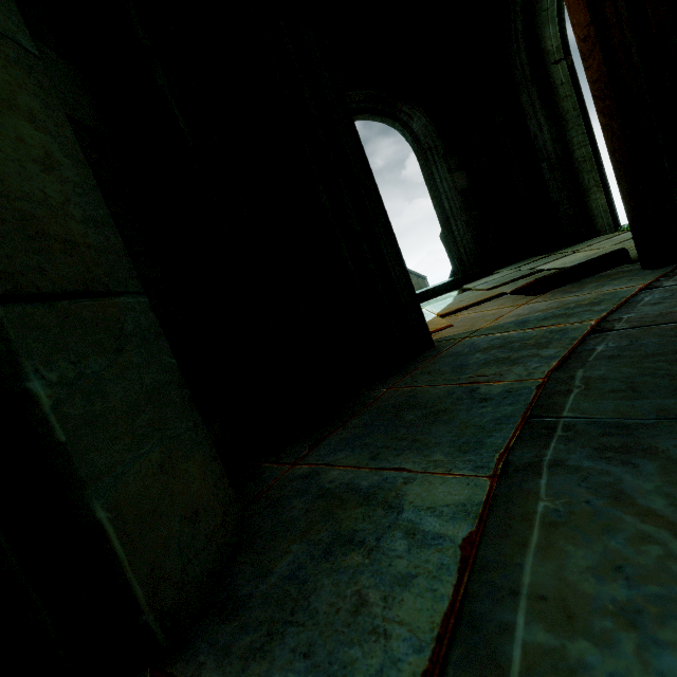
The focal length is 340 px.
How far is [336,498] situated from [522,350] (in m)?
1.38

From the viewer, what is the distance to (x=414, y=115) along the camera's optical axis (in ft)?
25.0

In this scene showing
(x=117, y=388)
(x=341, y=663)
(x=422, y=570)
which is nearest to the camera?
(x=341, y=663)

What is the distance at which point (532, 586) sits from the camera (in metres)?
0.65

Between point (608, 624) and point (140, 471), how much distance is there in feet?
3.40

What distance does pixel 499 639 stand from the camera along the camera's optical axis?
23.0 inches

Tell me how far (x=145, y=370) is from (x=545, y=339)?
2030 millimetres

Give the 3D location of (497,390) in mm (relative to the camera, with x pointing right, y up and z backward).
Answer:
(725, -239, -1542)

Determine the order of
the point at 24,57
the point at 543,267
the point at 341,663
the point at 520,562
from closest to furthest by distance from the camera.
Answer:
the point at 341,663 → the point at 520,562 → the point at 24,57 → the point at 543,267

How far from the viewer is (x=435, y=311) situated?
14.8ft

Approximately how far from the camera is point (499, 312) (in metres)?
3.15

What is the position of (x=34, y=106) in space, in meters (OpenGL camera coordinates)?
(-0.90, 0.69, -1.00)

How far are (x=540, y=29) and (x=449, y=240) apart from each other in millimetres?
3835

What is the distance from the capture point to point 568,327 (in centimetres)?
202

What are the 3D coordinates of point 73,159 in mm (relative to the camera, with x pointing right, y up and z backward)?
(-843, 571, -1077)

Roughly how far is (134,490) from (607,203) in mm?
8019

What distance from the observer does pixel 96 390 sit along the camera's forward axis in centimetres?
87

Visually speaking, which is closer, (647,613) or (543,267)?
(647,613)

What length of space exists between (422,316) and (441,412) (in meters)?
1.32

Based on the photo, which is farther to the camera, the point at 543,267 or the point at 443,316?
the point at 543,267

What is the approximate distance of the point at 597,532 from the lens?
0.70 meters

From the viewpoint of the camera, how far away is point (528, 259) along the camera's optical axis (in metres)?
6.55

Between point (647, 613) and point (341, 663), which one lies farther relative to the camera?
point (341, 663)
